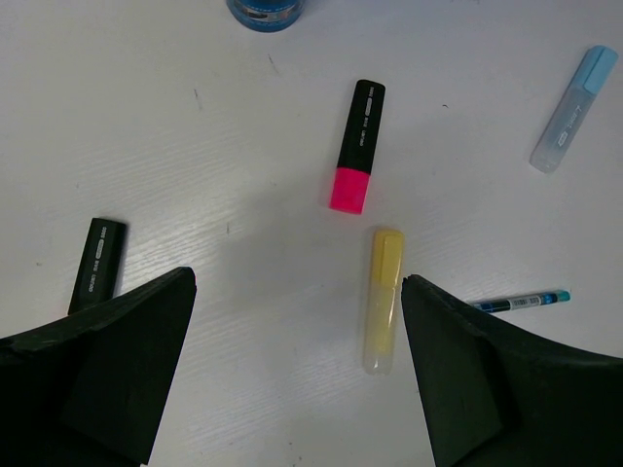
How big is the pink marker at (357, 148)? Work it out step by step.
Actual size: about 10.5 cm
Endpoints: (344, 212), (373, 81)
Apparent size = sqrt((373 - 344)^2 + (212 - 81)^2) = 134 px
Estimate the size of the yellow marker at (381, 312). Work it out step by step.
Actual size: about 11.8 cm
Endpoints: (376, 373), (389, 230)
Apparent size = sqrt((389 - 376)^2 + (373 - 230)^2) = 144 px
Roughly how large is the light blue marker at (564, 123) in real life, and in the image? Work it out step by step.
Actual size: about 11.4 cm
Endpoints: (539, 168), (607, 48)
Apparent size = sqrt((607 - 539)^2 + (168 - 48)^2) = 138 px
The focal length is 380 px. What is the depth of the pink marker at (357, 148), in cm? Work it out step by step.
Distance from the camera = focal length * actual size / apparent size = 380 * 10.5 / 134 = 29.8 cm
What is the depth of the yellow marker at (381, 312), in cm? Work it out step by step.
Distance from the camera = focal length * actual size / apparent size = 380 * 11.8 / 144 = 31.1 cm
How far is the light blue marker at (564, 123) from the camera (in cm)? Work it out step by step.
Distance from the camera = focal length * actual size / apparent size = 380 * 11.4 / 138 = 31.4 cm
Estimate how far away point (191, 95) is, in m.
0.290
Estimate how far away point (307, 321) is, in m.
0.310
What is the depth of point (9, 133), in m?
0.274
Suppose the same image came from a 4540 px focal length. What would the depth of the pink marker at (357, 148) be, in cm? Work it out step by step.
Distance from the camera = focal length * actual size / apparent size = 4540 * 10.5 / 134 = 355.7 cm
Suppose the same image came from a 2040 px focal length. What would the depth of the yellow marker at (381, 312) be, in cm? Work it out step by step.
Distance from the camera = focal length * actual size / apparent size = 2040 * 11.8 / 144 = 167.2 cm
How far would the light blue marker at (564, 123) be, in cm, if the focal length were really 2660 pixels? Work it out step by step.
Distance from the camera = focal length * actual size / apparent size = 2660 * 11.4 / 138 = 219.7 cm
